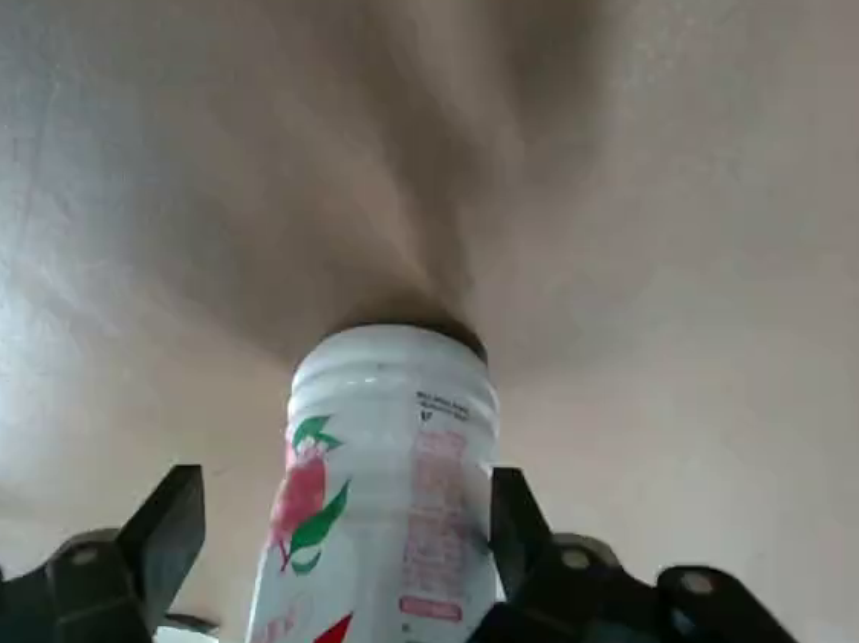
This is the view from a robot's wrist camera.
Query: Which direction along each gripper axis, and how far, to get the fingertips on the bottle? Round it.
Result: right: 1 cm, down: 0 cm, back: 3 cm
